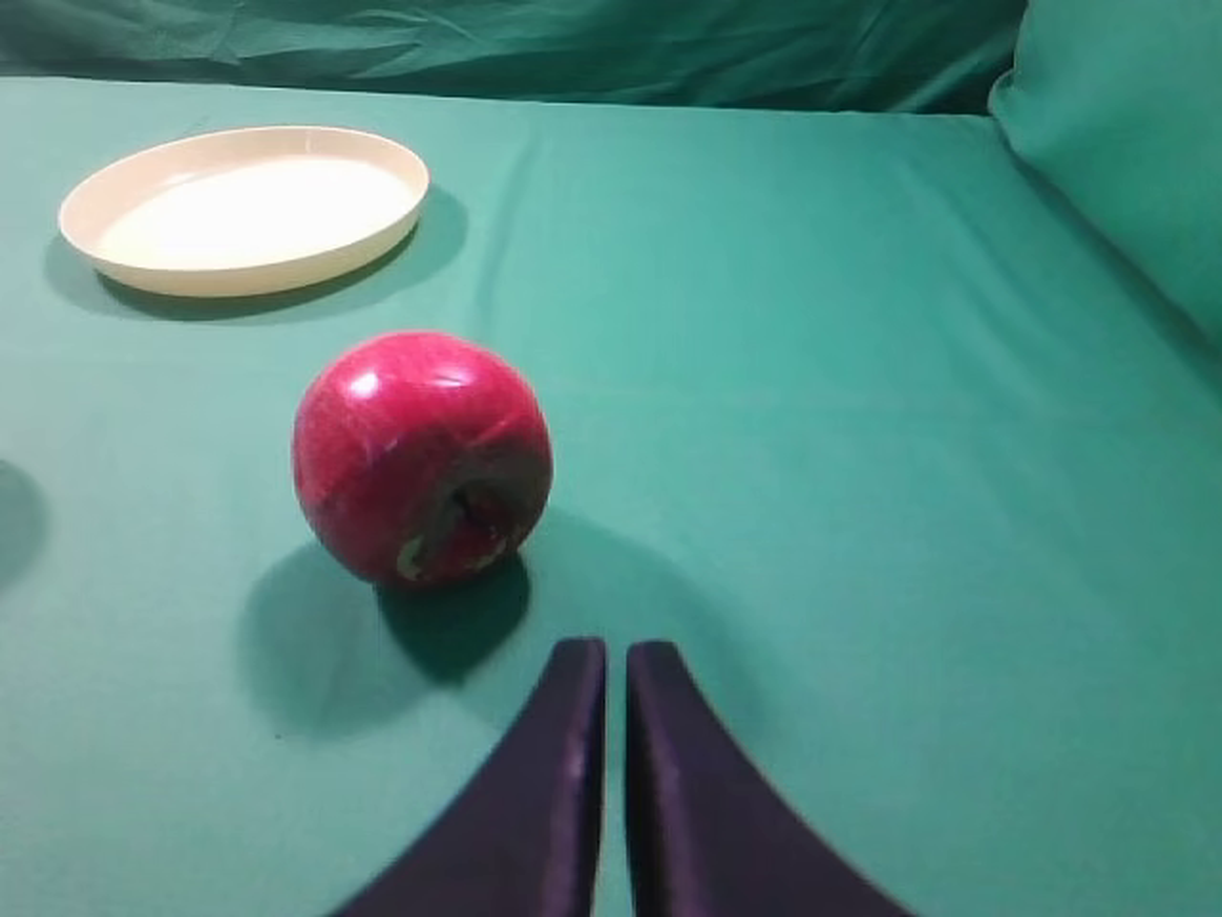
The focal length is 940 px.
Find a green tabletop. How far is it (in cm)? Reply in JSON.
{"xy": [860, 383], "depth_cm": 40.4}
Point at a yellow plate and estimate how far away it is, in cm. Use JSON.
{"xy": [245, 209], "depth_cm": 53.4}
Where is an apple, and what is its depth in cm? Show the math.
Location: (422, 457)
Edges: (293, 460), (552, 460)
Size in pixels = 552 - 293 = 259 px
Actual size ≈ 7.7 cm
Distance = focal length * actual size / size in pixels = 940 * 7.7 / 259 = 27.9 cm
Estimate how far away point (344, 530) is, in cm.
27.1
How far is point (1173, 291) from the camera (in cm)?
43.2
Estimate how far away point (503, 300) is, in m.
0.459
